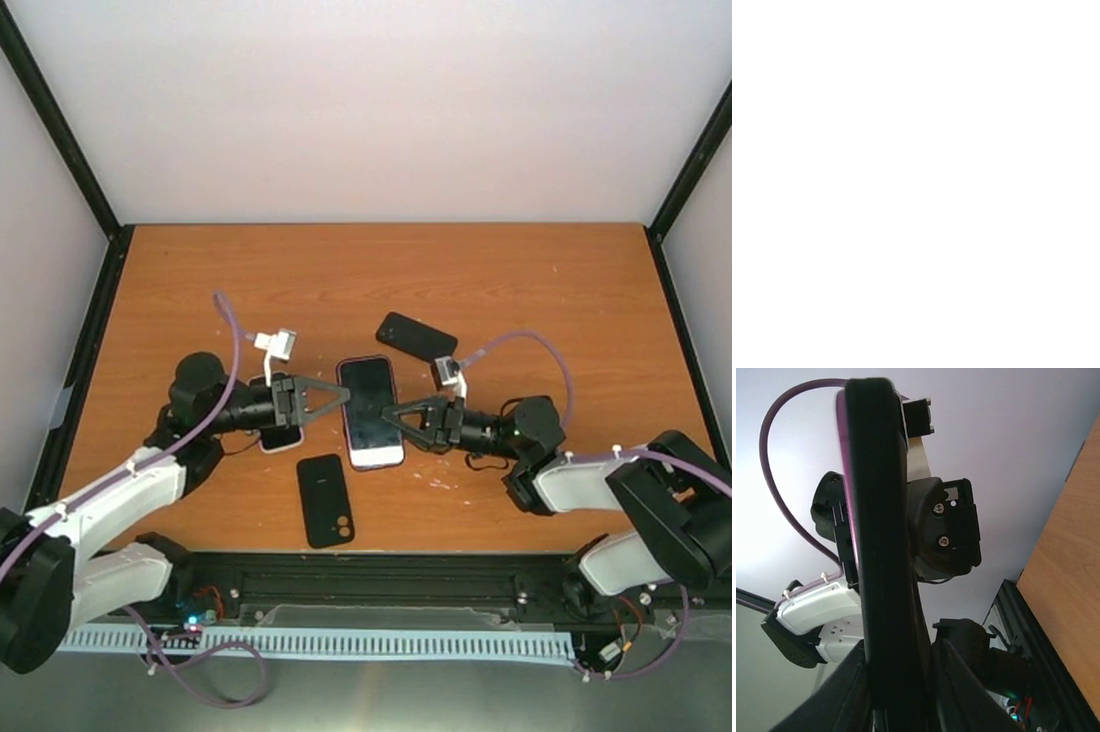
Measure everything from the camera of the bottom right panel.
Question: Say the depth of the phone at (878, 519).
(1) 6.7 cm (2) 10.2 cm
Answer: 1

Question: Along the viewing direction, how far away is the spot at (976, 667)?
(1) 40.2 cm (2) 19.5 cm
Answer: 1

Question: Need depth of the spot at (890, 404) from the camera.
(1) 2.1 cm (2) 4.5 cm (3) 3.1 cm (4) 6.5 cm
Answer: 4

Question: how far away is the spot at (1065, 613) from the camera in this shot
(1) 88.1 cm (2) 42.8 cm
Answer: 2

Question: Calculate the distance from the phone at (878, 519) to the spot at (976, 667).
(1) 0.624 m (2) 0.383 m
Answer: 2

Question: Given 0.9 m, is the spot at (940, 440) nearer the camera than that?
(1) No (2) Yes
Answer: 2

